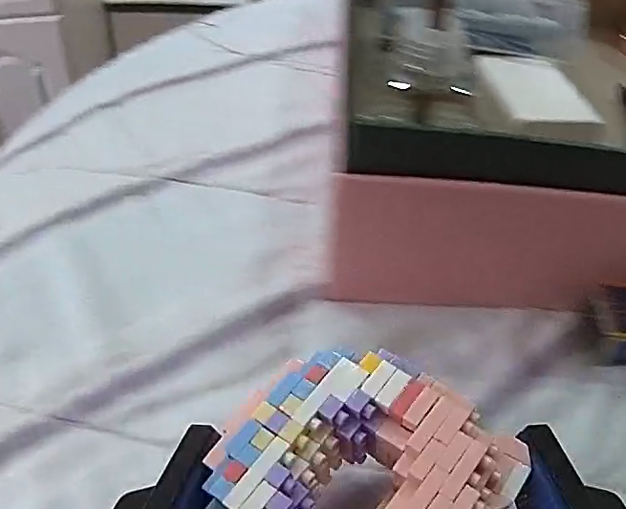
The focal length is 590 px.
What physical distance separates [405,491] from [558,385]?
7.6 cm

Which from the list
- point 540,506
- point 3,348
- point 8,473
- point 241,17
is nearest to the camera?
point 540,506

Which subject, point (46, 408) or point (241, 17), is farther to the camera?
point (241, 17)

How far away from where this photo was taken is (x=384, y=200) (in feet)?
0.474

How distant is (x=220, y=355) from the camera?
6.06 inches

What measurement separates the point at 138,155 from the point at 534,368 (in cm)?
15.7

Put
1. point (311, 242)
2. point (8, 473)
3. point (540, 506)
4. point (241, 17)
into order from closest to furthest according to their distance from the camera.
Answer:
point (540, 506) → point (8, 473) → point (311, 242) → point (241, 17)

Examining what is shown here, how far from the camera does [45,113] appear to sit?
0.242 meters

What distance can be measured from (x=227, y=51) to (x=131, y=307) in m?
0.160

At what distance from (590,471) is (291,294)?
0.096m

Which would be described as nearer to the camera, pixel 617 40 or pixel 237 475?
pixel 237 475

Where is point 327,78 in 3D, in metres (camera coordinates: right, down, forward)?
(0.006, -0.080, 0.260)

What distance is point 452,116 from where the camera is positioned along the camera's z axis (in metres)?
0.195

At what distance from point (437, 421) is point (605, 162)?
80 millimetres

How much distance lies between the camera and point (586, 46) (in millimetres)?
302

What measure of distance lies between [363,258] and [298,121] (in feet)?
0.313

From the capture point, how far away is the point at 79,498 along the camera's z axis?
0.122m

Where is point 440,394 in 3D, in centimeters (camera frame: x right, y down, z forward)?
(2.4, 2.7, 10.8)

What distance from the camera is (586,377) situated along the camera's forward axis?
0.151 meters

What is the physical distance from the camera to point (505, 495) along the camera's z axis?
9.7cm

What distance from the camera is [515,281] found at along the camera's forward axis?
0.529ft

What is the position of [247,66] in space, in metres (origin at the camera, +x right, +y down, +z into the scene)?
(-0.032, -0.087, 0.264)

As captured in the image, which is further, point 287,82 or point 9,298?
point 287,82
